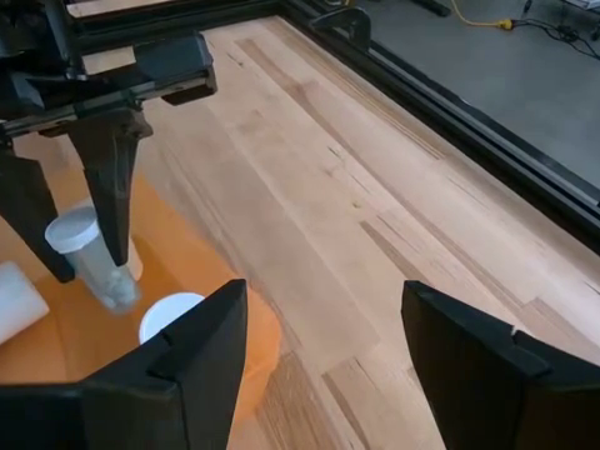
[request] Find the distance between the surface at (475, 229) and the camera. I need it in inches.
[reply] Estimated at 12.5 inches.
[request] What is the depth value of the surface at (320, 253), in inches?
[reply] Roughly 11.8 inches from the viewpoint.
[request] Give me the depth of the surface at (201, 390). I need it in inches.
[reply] Around 2.7 inches.
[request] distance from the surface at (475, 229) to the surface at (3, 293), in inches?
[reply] Close to 12.6 inches.
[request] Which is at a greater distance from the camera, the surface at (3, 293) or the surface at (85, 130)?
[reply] Looks like the surface at (3, 293).
